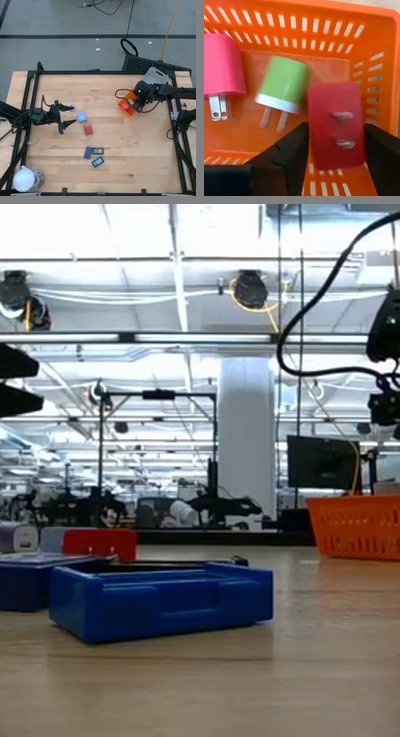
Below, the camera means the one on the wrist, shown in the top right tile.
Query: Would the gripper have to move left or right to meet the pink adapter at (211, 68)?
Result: Left
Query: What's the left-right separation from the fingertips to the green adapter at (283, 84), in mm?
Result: Left: 33 millimeters
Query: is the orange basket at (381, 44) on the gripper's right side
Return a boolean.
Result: True
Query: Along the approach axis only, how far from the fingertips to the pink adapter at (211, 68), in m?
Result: 0.011 meters
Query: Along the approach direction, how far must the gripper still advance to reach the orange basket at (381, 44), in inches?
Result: 0.7 inches
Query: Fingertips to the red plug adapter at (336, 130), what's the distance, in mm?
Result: 19 millimeters
